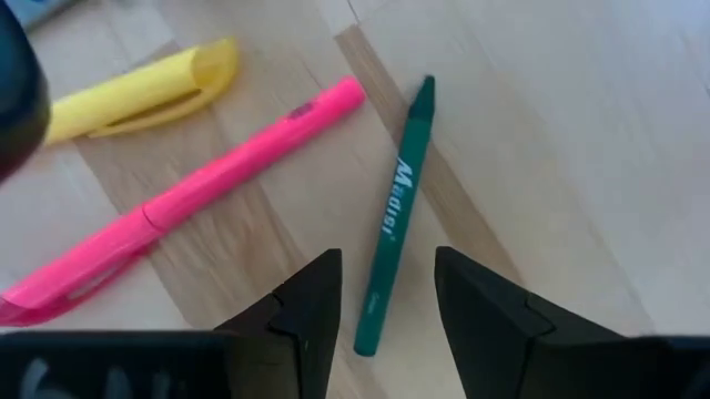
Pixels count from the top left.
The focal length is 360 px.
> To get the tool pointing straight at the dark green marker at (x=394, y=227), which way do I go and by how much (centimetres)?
Right by 0.1cm, then up by 1.0cm
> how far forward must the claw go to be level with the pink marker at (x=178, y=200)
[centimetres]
~0.7cm
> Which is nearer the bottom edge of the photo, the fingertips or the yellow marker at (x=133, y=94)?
The fingertips
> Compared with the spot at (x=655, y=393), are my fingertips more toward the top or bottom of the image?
Top
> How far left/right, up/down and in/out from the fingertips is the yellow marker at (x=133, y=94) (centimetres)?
Left by 7.7cm, then up by 4.9cm, then forward by 1.4cm
